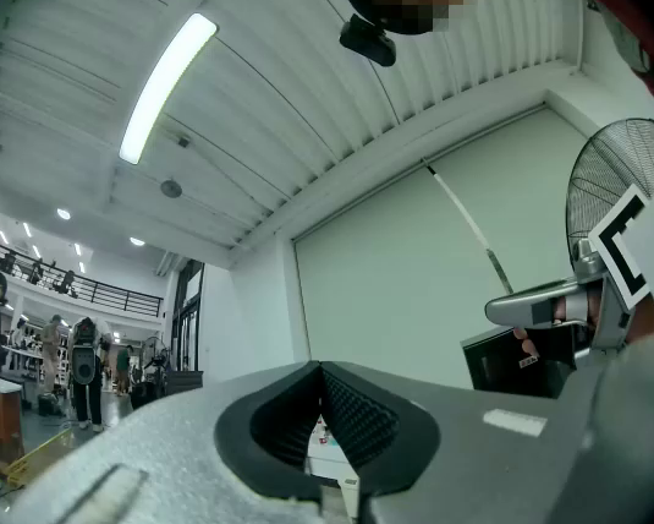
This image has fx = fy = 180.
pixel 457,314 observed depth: 1.13 m.
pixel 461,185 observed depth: 1.35 m.
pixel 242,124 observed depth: 1.27 m.
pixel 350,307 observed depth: 1.61 m.
